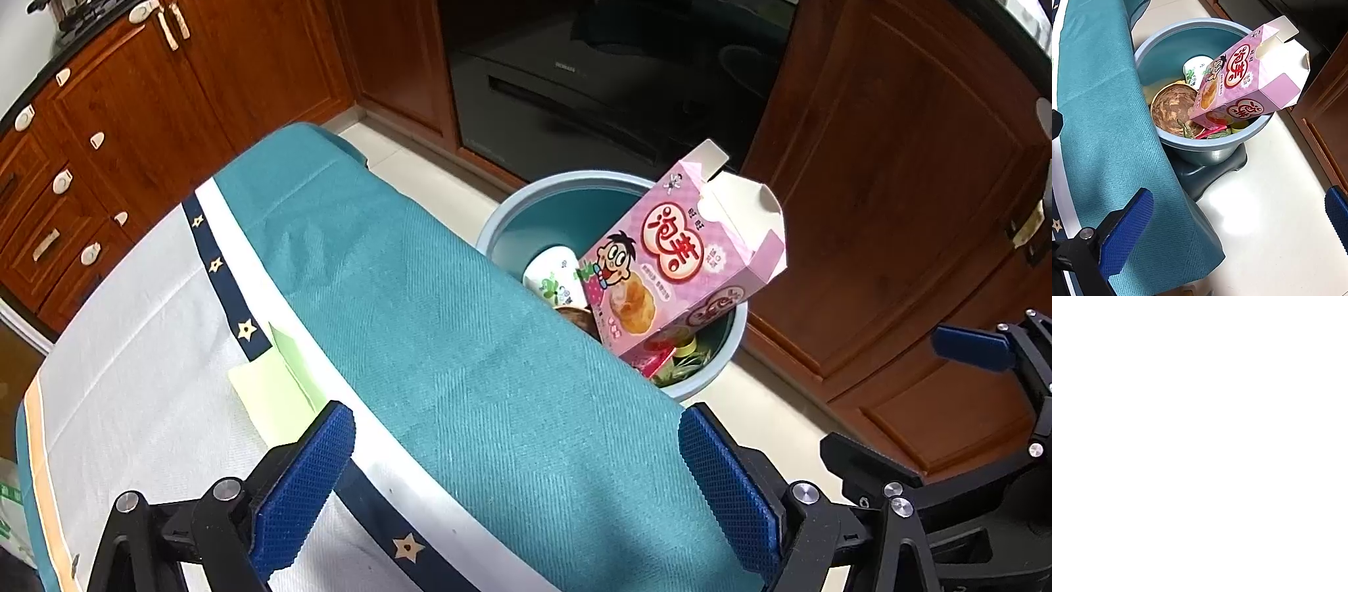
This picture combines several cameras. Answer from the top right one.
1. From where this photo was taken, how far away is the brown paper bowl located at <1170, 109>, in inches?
15.1 inches
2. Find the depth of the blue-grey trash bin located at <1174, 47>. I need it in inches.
13.9 inches
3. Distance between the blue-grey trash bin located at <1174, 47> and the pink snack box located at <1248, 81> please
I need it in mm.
193 millimeters
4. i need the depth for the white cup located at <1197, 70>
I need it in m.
0.381 meters
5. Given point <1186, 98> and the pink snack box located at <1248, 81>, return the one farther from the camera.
point <1186, 98>
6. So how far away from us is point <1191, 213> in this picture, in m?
0.187 meters
